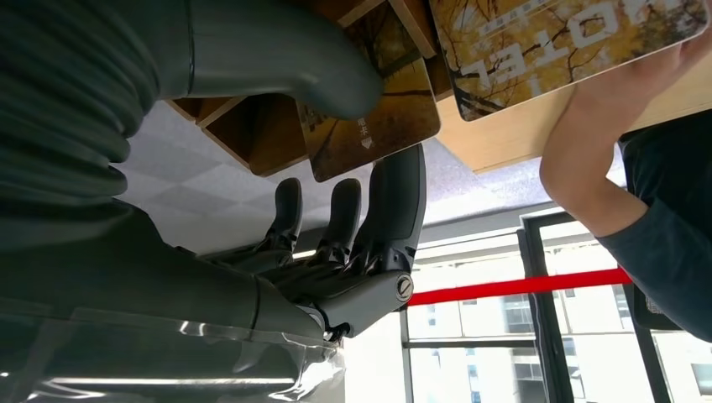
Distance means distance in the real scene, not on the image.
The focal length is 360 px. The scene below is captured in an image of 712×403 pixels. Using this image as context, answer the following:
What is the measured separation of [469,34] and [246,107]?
10.1cm

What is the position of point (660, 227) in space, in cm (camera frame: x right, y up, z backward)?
(36.6, -2.6, -42.8)

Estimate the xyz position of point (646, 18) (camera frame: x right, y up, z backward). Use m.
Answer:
(0.061, 0.039, -0.074)

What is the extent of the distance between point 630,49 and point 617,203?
17.00 inches

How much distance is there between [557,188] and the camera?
1.401 ft

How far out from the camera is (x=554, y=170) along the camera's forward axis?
41.3 cm

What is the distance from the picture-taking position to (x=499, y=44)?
8.9 cm

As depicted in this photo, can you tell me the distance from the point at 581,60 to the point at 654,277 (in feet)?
1.625

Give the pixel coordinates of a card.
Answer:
[369,117]

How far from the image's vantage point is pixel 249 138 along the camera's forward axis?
15.8 centimetres

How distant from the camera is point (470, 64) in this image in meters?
0.094

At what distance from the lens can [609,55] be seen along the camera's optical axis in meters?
0.078

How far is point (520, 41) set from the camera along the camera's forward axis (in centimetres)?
8.6

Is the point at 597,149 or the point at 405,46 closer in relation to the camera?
the point at 405,46

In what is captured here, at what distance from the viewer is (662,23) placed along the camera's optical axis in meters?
0.074

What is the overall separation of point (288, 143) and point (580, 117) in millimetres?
309
